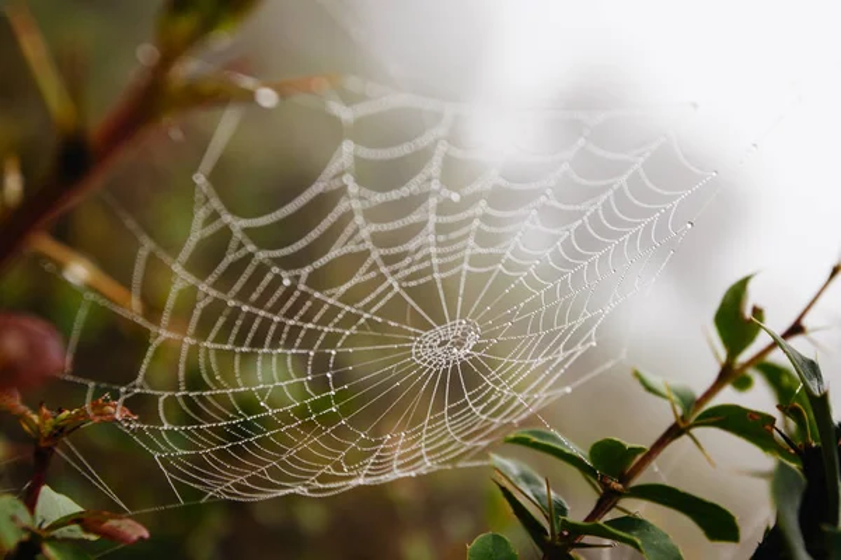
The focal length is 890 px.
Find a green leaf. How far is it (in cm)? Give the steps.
Location: (691, 510)
Edge pixels: (632, 486), (737, 531)
Apparent size = sqrt((737 - 632)**2 + (531 - 486)**2) = 114 px
Physical size ~ 2.6 cm
Distance from the camera = focal length * physical size / apparent size = 890 * 2.6 / 114 = 20.3 cm
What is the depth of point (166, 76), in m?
0.195
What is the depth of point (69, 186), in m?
0.195
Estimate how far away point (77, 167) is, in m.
0.194
